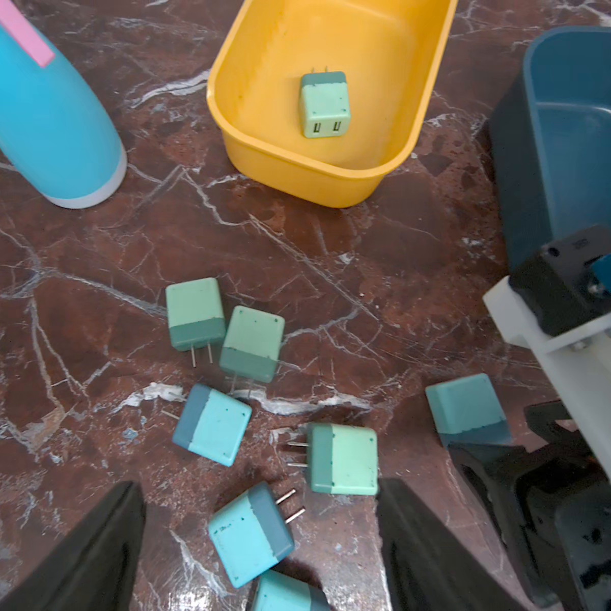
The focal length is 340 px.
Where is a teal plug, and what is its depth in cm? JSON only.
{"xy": [323, 98], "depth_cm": 30.0}
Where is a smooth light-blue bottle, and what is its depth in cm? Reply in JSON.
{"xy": [42, 113], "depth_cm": 22.6}
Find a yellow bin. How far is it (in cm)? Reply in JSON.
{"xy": [381, 41], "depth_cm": 34.9}
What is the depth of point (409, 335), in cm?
28.2
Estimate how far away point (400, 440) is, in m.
0.26
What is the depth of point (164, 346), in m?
0.28
